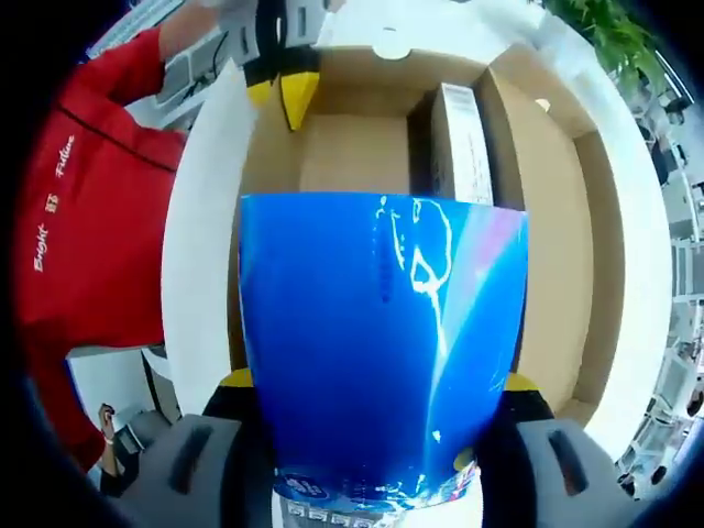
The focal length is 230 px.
> whether the glossy blue-and-white pack at (378, 352) is farther from the viewer than the surface at (516, 165)
(Y/N)
N
> Depth to the surface at (490, 100), please. I need it in cm.
Around 12.2 centimetres
> the depth at the surface at (227, 160), in cm?
Around 19.5 centimetres
